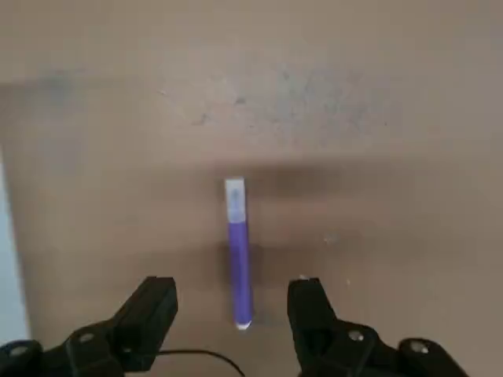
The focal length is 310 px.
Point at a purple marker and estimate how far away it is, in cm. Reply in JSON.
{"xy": [234, 184], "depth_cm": 25.2}
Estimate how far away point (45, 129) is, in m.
0.253
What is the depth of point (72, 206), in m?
0.264
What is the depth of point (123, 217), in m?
0.263
